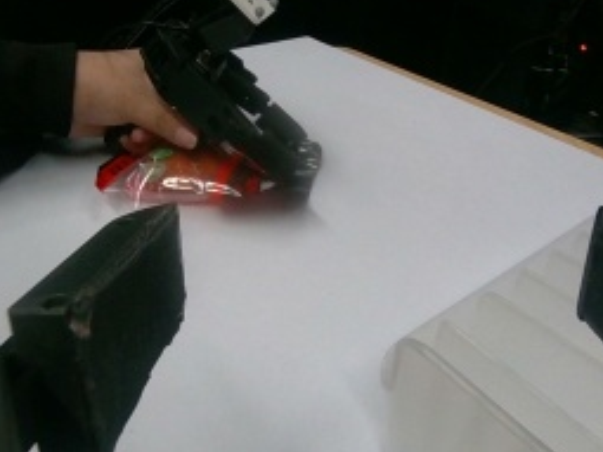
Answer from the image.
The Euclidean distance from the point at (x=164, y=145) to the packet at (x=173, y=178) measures 3.9 centimetres.
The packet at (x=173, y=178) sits 36.5 centimetres from the camera.
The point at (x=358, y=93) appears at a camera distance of 55.9 centimetres.
